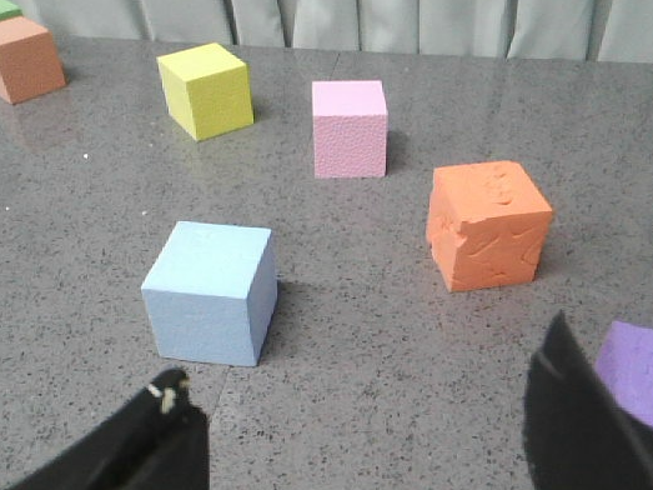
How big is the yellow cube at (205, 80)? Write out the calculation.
Real size ~ 8.4 cm
Edge pixels: (197, 46), (219, 134)
Size in pixels = sqrt((219 - 197)**2 + (134 - 46)**2) = 91 px
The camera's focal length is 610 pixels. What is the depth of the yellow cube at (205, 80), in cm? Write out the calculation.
Distance = focal length * real size / size in pixels = 610 * 8.4 / 91 = 56.3 cm
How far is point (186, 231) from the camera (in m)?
0.374
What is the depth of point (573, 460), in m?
0.097
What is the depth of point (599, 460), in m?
0.089
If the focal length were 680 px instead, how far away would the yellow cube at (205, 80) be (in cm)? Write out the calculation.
Distance = focal length * real size / size in pixels = 680 * 8.4 / 91 = 62.8 cm
